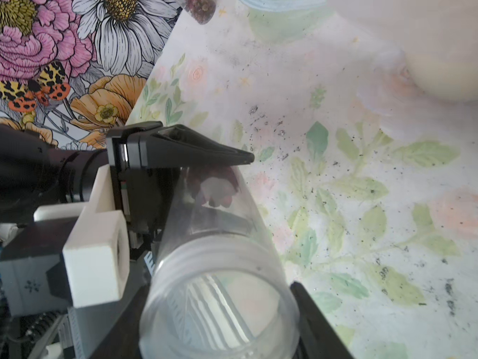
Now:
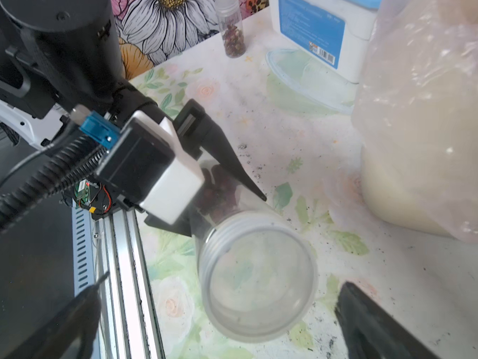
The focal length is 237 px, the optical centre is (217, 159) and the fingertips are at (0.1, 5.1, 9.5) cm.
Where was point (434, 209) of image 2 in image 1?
out of view
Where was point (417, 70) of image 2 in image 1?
out of view
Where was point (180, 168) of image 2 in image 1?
[77, 252]
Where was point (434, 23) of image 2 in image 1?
out of view
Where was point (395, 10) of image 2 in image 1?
out of view
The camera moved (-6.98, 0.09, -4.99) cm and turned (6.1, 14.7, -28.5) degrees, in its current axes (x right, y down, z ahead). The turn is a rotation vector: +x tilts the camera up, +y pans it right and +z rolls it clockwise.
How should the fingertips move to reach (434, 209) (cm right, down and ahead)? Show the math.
Match in image 1: out of view, so can't triangulate
Depth by eye ≈ 21.0 cm
Right of the camera ≈ 19.3 cm
Down from the camera ≈ 4.1 cm
Offset = (right, down, depth) - fingertips = (19.3, 4.1, 21.0) - (0.1, 5.1, 9.5) = (19.2, -1.0, 11.5) cm
Is that point where the fingertips would close? no
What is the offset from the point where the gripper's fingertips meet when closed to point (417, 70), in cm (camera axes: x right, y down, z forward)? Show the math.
Match in image 1: out of view, so can't triangulate
Depth by eye ≈ 15.6 cm
Right of the camera ≈ 13.2 cm
Down from the camera ≈ -5.5 cm
Offset = (right, down, depth) - fingertips = (13.2, -5.5, 15.6) - (0.1, 5.1, 9.5) = (13.1, -10.6, 6.1) cm
Is that point where the fingertips would close? no
